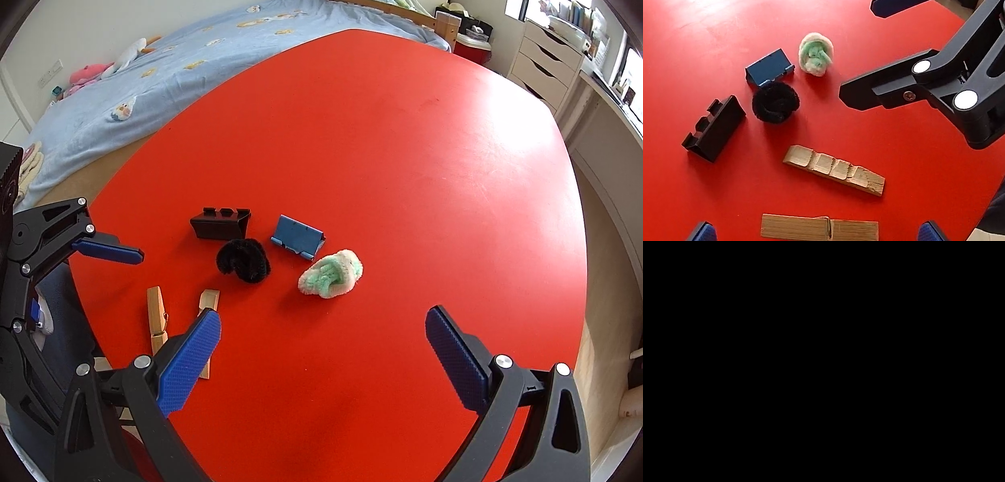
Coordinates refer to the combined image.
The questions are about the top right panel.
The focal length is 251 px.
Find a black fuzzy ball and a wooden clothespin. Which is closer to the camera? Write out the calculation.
Black fuzzy ball: at (775, 104), depth ~ 14.4 cm
Wooden clothespin: at (820, 229), depth ~ 12.1 cm
Comparison: 12.1 < 14.4
Closer: wooden clothespin
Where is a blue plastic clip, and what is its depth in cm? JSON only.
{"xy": [770, 68], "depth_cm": 17.0}
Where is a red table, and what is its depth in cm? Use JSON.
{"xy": [651, 53], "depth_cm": 19.3}
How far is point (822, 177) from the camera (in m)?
0.144
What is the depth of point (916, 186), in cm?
14.4
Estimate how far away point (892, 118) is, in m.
0.167
